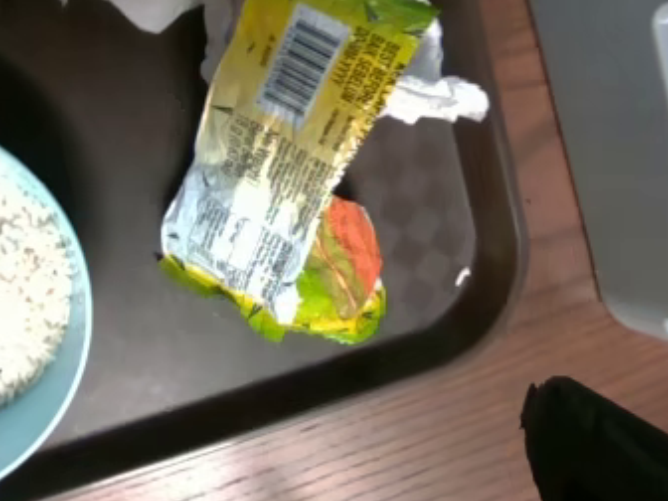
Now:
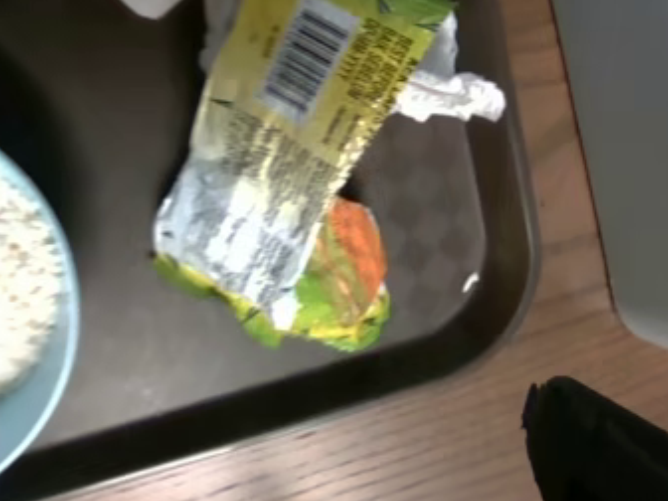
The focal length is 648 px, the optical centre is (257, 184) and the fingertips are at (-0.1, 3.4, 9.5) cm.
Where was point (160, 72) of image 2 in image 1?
[163, 82]
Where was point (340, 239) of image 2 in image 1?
[338, 236]
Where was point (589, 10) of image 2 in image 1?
[565, 16]
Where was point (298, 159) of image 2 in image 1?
[296, 159]
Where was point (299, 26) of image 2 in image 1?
[293, 36]
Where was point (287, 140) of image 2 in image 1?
[285, 142]
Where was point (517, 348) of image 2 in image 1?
[510, 338]
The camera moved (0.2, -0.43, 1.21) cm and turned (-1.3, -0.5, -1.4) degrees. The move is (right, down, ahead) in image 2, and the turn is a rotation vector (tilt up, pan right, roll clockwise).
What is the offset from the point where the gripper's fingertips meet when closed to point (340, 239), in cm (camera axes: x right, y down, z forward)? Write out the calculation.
Match in image 1: (338, 236)
Lens distortion: small
Corrected for the turn = (338, 236) rotated by (1.3, 0.5, 1.4) degrees = (343, 223)
Parallax in y = 223 − 239 = -16 px
Pixels from centre = 223 − 184 = 39 px
Depth = (focal length × move down − pixels from centre × move ahead) ÷ parallax = (648 × (-0.43) − 39 × 1.21) ÷ (-16) = (-278.64 − 47.19) ÷ (-16) = -325.83 ÷ (-16) = 20.4 cm
Right of the camera = (x − centre x) × depth ÷ focal length = (340 − 257) × 20.4 ÷ 648 = 2.6 cm
Down from the camera = (y − centre y) × depth ÷ focal length = (239 − 184) × 20.4 ÷ 648 = 1.7 cm
Offset = (right, down, depth) − fingertips = (2.6, 1.7, 20.4) − (-0.1, 3.4, 9.5) = (2.7, -1.7, 10.9) cm
Is that point where the fingertips would close? no
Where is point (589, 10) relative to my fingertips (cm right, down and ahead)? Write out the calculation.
Match in image 1: (565, 16)
Lens distortion: small
Corrected for the turn = (565, 16) rotated by (1.3, 0.5, 1.4) degrees = (578, 7)
Parallax in x = 578 − 589 = -11 px
Pixels from centre = 578 − 257 = 321 px
Depth = (focal length × move right − pixels from centre × move ahead) ÷ parallax = (648 × 0.2 − 321 × 1.21) ÷ (-11) = (129.6 − 388.41) ÷ (-11) = -258.81 ÷ (-11) = 23.5 cm
Right of the camera = (x − centre x) × depth ÷ focal length = (589 − 257) × 23.5 ÷ 648 = 12.0 cm
Down from the camera = (y − centre y) × depth ÷ focal length = (10 − 184) × 23.5 ÷ 648 = -6.3 cm
Offset = (right, down, depth) − fingertips = (12.0, -6.3, 23.5) − (-0.1, 3.4, 9.5) = (12.1, -9.7, 14.0) cm
Is that point where the fingertips would close? no
